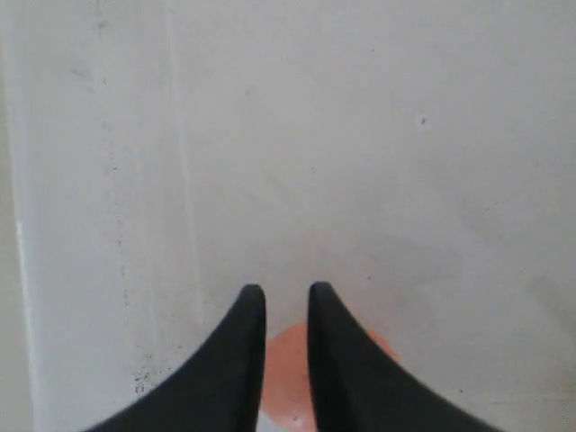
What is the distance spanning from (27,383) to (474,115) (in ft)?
0.83

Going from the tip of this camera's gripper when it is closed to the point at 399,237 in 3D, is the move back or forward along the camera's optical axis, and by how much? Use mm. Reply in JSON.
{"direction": "forward", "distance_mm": 80}

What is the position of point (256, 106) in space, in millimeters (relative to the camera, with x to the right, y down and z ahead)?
(-14, -44, 213)

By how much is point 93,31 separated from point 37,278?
13.0 centimetres

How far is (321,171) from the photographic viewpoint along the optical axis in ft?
0.68

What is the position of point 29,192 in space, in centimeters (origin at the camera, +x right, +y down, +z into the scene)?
(-13.3, -0.3, 23.2)

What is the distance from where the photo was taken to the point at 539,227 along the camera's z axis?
0.625ft

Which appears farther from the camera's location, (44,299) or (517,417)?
(44,299)

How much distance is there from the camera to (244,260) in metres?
0.21

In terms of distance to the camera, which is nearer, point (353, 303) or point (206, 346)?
point (206, 346)

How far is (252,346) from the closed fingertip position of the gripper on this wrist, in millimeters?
31

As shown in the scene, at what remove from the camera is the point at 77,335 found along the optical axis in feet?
0.74

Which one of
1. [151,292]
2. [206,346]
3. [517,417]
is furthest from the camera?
[151,292]

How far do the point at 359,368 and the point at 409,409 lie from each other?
13 mm

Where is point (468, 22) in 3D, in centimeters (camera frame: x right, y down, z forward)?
(8.1, -7.8, 19.9)

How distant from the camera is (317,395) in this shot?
0.10m

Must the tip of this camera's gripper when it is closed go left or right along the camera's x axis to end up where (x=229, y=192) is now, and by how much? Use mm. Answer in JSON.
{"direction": "left", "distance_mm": 27}

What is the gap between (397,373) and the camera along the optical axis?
0.08 metres

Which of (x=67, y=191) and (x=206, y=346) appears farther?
(x=67, y=191)

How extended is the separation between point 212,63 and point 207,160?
1.88 inches

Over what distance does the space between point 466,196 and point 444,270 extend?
0.111 ft

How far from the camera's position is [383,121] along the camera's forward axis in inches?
8.00

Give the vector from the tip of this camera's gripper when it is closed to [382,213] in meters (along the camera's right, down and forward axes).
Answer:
(0.044, -0.025, 0.081)

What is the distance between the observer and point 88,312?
0.22m

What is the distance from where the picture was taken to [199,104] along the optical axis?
8.59 inches

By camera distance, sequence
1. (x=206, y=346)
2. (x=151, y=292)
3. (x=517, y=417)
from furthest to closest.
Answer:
(x=151, y=292) → (x=517, y=417) → (x=206, y=346)

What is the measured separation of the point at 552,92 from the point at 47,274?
0.25 metres
